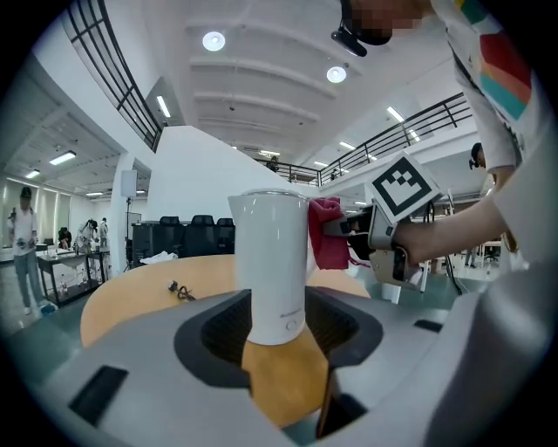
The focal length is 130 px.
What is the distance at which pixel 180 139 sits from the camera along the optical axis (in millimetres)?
2643

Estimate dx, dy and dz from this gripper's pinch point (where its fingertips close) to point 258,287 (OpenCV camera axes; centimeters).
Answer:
(-3.6, 4.4, 8.0)

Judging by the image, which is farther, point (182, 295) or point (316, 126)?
point (316, 126)

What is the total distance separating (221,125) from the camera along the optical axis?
216.24 inches

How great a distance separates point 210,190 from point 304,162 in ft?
22.448

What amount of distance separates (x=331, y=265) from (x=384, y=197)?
0.512 ft

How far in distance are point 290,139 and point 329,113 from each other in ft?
8.762

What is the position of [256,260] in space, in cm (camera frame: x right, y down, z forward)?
(-3.1, 5.6, 19.6)

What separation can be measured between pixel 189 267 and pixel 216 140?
3.642 meters

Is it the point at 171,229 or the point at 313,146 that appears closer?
the point at 171,229

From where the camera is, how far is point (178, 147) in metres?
2.637

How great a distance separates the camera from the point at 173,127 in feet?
8.374

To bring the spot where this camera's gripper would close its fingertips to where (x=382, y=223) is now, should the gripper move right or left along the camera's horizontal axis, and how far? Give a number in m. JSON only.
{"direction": "right", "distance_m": 0.120}

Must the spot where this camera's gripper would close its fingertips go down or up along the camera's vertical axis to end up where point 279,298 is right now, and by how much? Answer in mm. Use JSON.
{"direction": "down", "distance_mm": 61}

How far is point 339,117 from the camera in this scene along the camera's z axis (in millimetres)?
4433

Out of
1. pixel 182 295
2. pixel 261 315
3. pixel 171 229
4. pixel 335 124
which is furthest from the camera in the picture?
pixel 335 124

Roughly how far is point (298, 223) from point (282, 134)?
805.6 centimetres

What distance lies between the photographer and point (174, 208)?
264.6 centimetres

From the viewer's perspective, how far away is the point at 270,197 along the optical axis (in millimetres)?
203

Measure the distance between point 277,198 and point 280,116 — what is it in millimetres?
7197

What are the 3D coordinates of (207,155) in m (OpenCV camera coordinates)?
(-1.792, -1.759, 2.918)

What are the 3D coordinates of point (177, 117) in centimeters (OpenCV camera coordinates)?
(-382.6, -411.6, 346.5)

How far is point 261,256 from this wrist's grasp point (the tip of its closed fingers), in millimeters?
91

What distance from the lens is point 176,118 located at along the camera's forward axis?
3543mm

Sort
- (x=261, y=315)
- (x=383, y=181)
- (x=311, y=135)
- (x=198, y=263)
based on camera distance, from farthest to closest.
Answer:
(x=311, y=135), (x=198, y=263), (x=261, y=315), (x=383, y=181)

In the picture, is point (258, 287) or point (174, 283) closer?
point (258, 287)

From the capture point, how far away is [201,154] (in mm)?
2868
